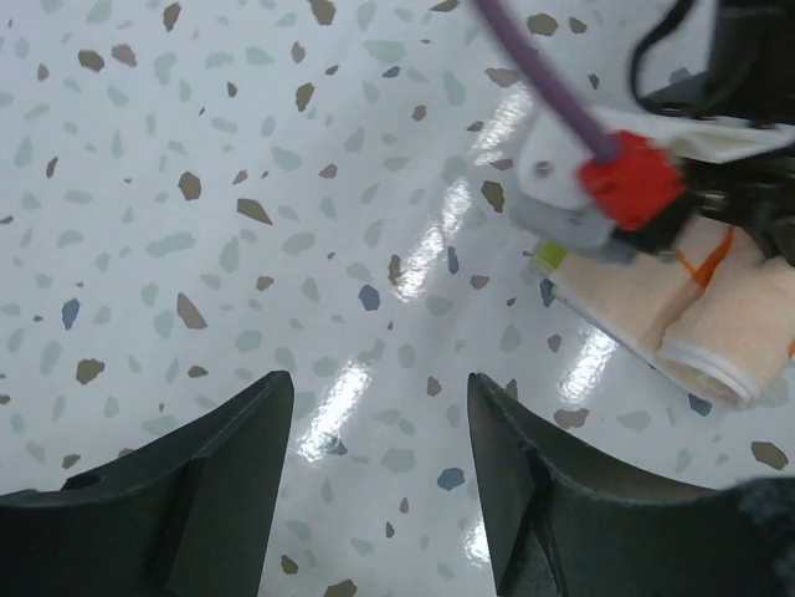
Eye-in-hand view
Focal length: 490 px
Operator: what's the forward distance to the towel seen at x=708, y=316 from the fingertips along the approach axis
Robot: Roughly 7.5 centimeters
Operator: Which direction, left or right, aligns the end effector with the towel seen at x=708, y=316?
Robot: Right
